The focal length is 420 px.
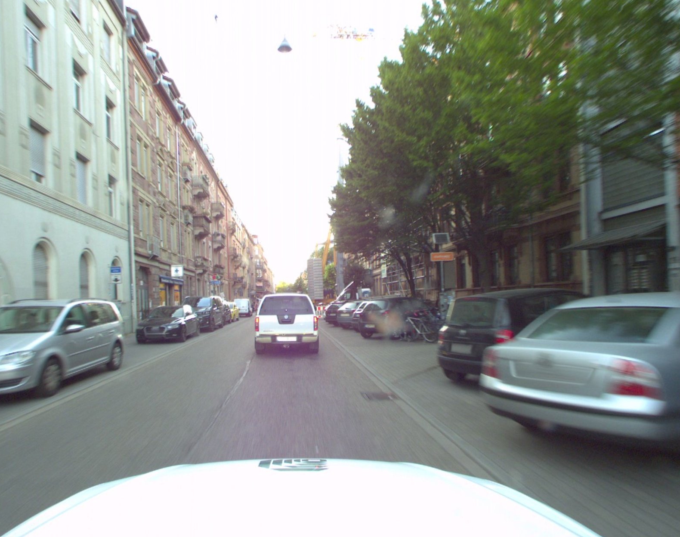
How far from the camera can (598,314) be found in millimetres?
4473

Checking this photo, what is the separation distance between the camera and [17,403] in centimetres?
557

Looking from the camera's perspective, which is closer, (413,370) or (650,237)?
(413,370)

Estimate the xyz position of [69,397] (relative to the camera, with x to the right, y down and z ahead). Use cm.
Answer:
(-438, 204, 606)

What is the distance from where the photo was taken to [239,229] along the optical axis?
71265 millimetres

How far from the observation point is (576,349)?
3.85 metres

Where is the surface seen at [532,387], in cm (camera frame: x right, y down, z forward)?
(173, 110, 406)

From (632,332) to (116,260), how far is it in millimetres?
19882

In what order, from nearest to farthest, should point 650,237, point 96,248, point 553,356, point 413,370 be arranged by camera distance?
1. point 553,356
2. point 413,370
3. point 650,237
4. point 96,248

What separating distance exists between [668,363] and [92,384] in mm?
8008

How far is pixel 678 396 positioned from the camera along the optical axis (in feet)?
11.9

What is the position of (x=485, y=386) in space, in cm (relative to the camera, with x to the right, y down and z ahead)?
(142, 119, 438)

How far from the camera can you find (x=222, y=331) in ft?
67.2

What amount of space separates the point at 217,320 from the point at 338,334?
7.80m

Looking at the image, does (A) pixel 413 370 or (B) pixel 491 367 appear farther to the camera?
(A) pixel 413 370

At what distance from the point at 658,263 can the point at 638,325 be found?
13797mm

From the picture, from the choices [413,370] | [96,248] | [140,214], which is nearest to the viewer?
[413,370]

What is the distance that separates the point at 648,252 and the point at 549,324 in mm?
16396

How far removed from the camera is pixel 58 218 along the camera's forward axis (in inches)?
536

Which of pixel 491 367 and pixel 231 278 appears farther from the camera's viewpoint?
pixel 231 278

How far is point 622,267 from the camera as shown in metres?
17.9

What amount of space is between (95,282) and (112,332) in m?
9.20

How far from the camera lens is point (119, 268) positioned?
1699cm
